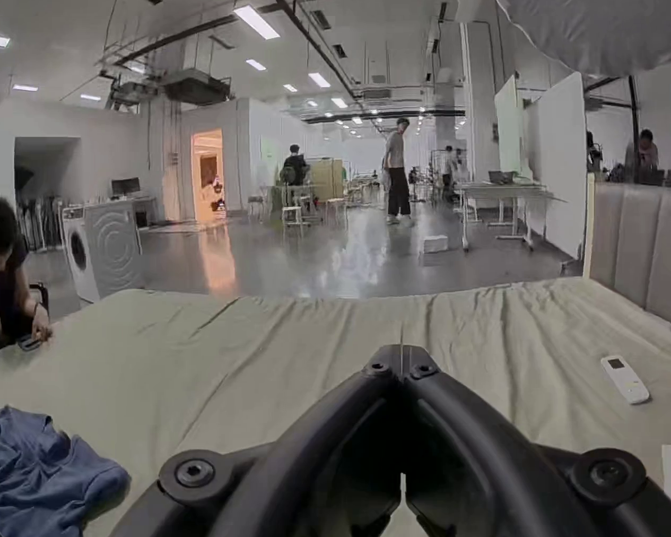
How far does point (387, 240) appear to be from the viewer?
3.976 m

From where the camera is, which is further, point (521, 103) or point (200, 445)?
point (521, 103)

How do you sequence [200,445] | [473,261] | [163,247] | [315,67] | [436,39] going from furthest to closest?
[315,67]
[436,39]
[163,247]
[473,261]
[200,445]

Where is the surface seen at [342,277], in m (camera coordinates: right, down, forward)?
(0.060, 0.085, 2.732)

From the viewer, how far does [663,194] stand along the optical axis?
1.383ft

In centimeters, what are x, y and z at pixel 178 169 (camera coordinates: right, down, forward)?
(-418.4, -233.2, 698.2)

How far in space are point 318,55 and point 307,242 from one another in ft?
16.171

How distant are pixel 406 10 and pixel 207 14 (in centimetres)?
414.6

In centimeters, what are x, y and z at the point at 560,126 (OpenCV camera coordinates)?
(215.3, -135.2, 211.1)

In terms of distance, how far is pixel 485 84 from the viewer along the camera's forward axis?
4487 mm

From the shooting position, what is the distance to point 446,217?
198.15 inches

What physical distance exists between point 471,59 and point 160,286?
246.95 inches

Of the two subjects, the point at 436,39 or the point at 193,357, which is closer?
the point at 193,357

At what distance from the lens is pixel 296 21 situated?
3.810 meters

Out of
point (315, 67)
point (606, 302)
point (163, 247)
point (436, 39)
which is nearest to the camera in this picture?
point (606, 302)

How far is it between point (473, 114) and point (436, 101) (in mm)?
1671

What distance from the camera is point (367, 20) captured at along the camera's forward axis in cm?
523.2

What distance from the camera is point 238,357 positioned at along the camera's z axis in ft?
2.303

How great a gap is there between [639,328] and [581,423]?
387mm

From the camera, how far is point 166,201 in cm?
669.8

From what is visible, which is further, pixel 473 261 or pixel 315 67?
pixel 315 67

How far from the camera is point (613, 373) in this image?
0.390 metres

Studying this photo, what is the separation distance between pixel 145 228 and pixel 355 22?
6.831 meters
